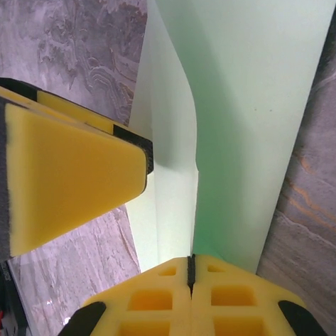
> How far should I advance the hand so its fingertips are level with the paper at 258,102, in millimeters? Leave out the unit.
19
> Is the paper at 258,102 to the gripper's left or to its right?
right
